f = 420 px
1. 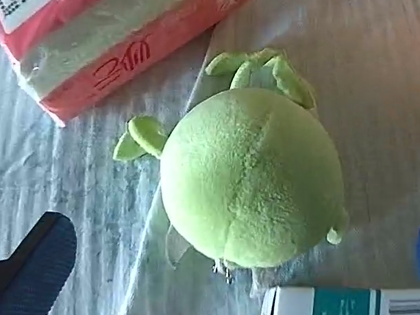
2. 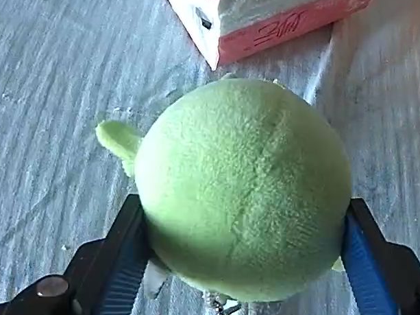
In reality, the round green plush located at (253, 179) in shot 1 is 6 cm wide.
